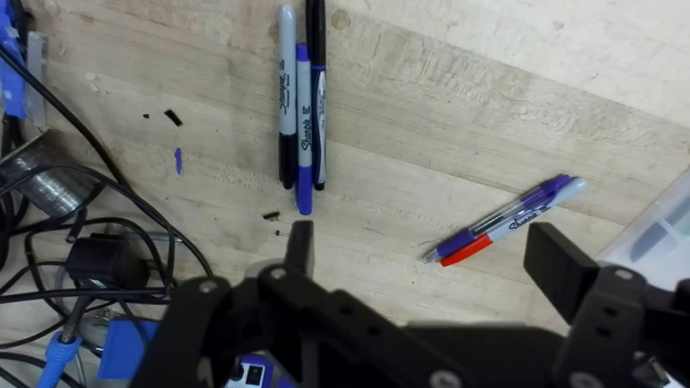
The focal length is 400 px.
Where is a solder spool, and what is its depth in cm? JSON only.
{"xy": [51, 178], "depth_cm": 28.2}
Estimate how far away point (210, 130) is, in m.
0.299
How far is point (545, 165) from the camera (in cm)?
31.2
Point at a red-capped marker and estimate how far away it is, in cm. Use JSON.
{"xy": [509, 223], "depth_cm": 33.2}
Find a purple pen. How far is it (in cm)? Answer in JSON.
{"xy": [482, 223], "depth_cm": 34.2}
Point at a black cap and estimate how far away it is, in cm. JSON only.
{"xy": [288, 159], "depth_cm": 29.9}
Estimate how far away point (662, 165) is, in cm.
31.0
